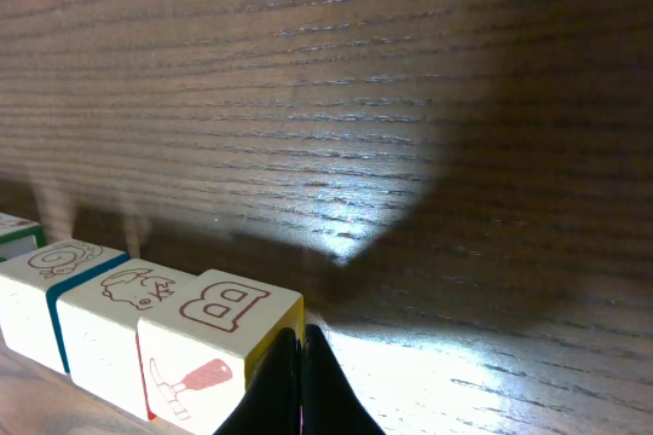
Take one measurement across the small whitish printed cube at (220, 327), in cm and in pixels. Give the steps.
Real size ≈ 4.1 cm
Edge pixels: (149, 404), (263, 282)
Apparent size = √((263 - 149)² + (404 - 282)²) = 167 px
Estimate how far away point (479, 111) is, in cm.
7.2
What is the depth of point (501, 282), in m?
0.080
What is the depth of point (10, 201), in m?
0.154
